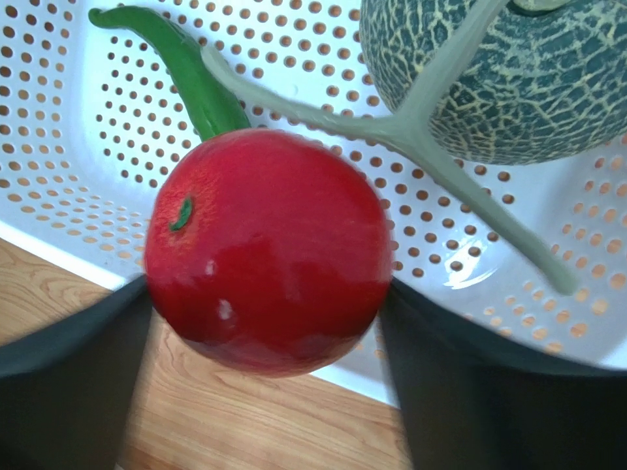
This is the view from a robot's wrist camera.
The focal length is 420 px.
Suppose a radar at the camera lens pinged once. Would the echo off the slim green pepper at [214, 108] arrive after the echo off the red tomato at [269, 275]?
Yes
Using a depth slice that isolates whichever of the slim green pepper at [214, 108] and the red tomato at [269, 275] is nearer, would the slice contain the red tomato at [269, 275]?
Yes
